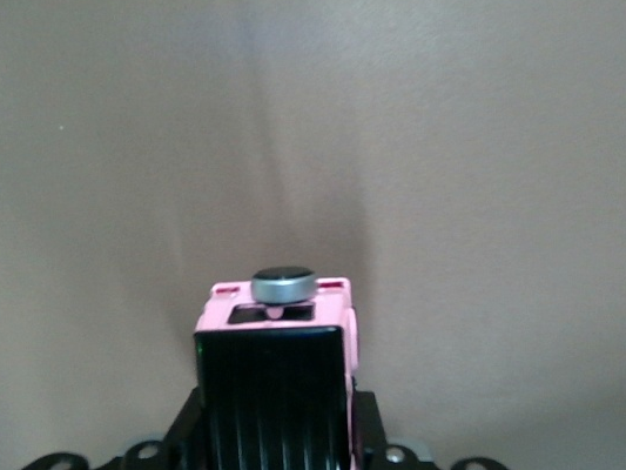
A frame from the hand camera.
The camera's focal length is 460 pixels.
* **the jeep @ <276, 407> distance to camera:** 12.6 centimetres
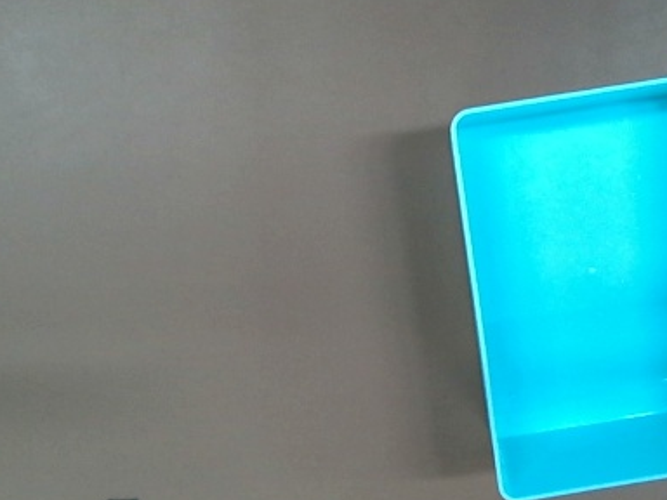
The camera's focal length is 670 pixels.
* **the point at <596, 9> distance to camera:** 57.5 centimetres
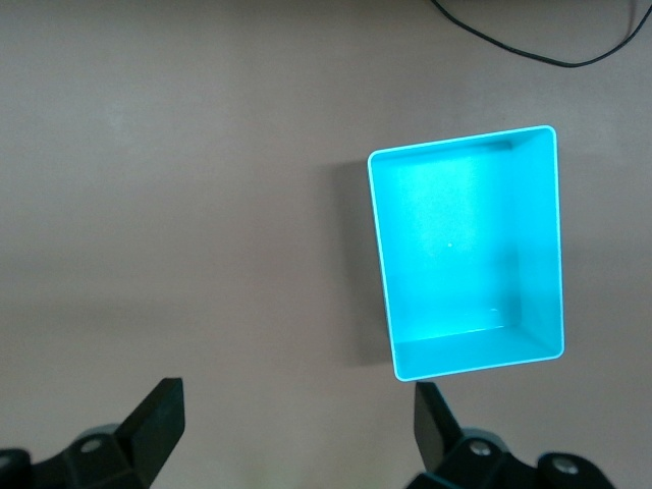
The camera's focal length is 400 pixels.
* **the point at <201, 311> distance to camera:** 63.8 centimetres
